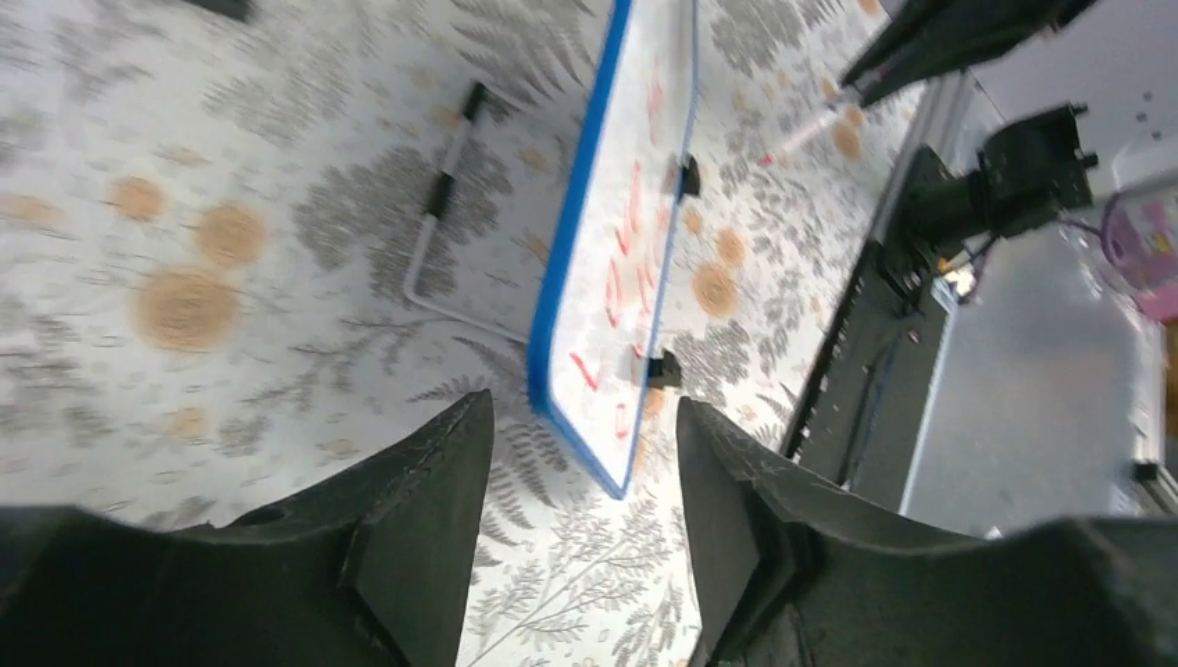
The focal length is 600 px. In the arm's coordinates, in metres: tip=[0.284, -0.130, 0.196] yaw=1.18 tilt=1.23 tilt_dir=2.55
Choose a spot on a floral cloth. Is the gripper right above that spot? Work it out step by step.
Floral cloth: pixel (222, 357)
Where the gripper would land: (553, 425)
Offset right in the image ~ -0.090 m
Offset up in the image ~ 0.046 m
Image right, in the arm's axes = (cos(yaw), sin(yaw)) = (cos(1.18), sin(1.18)) = (0.381, 0.925)
Image up, in the arm's axes = (-sin(yaw), cos(yaw)) = (-0.925, 0.381)
Move = offset right * image right + offset up * image up = -0.090 * (0.381, 0.925) + 0.046 * (-0.925, 0.381) = (-0.077, -0.066) m
New position = tip + move = (0.284, -0.130) + (-0.077, -0.066) = (0.207, -0.196) m
Distance to move = sqrt((-0.077)**2 + (-0.066)**2) = 0.101 m
Lined up (within 0.02 m)? 0.101 >= 0.02, so no
